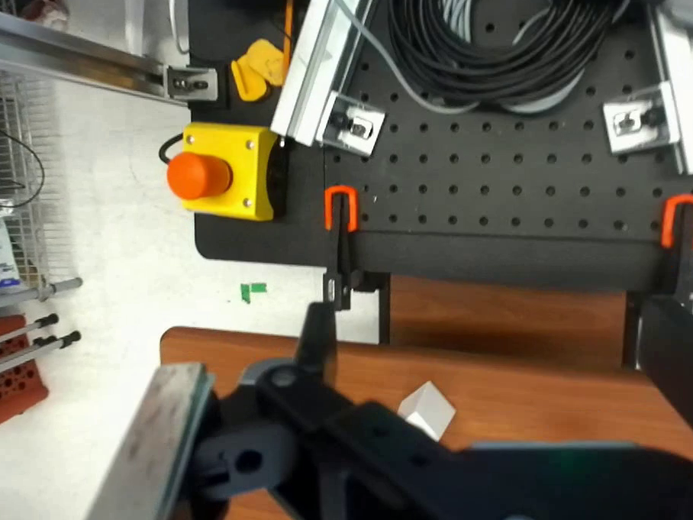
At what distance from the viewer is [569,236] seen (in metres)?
0.407

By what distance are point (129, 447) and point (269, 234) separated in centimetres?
43.0

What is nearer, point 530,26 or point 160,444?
point 160,444

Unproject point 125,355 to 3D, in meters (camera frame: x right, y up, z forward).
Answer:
(-0.581, -0.253, 1.534)

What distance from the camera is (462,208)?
0.434m

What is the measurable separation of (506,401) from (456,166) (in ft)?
0.681

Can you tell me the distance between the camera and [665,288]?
0.382 meters

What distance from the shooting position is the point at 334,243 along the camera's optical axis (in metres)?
0.465

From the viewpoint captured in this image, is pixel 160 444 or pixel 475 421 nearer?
pixel 160 444

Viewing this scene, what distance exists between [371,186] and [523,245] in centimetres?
13.3

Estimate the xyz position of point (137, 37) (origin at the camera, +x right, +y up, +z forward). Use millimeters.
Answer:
(-447, 480, 1247)

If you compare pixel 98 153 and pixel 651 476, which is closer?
pixel 651 476

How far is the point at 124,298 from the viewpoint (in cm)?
151.2

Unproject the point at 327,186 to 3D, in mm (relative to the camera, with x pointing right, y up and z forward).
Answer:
(-16, 63, 483)

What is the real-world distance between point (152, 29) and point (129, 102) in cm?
19.4

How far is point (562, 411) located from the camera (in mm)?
459

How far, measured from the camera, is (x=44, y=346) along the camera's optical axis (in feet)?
4.910

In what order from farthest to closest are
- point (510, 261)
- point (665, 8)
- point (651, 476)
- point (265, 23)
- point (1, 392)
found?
point (1, 392), point (265, 23), point (510, 261), point (665, 8), point (651, 476)

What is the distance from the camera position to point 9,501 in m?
1.768

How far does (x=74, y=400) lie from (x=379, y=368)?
137.5cm

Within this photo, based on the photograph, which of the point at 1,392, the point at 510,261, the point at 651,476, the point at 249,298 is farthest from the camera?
the point at 1,392

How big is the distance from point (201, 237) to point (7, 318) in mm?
1241

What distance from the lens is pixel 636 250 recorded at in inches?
15.45
